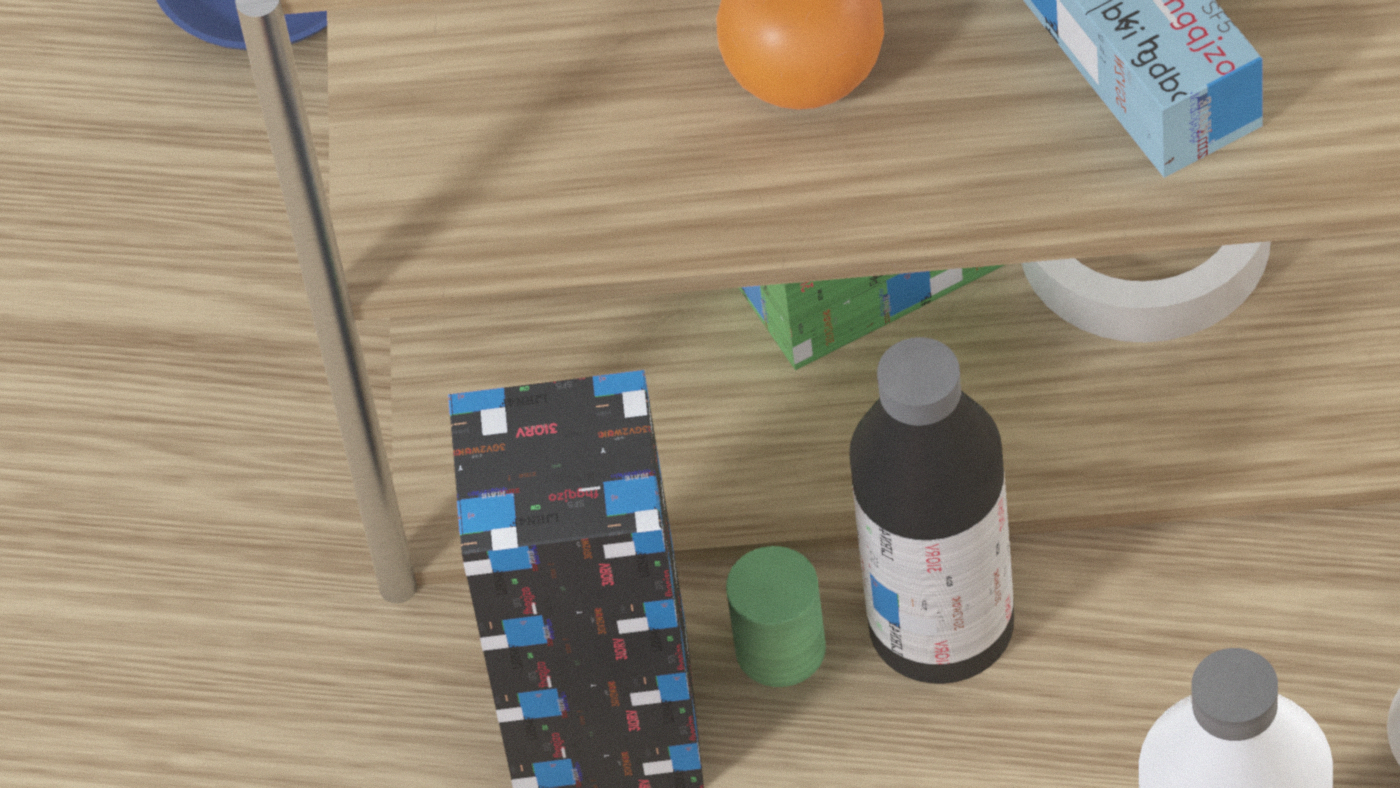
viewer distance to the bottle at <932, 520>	2.13 m.
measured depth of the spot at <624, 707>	2.15 m.
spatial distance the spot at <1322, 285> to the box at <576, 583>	0.39 m.
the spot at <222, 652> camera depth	2.26 m.
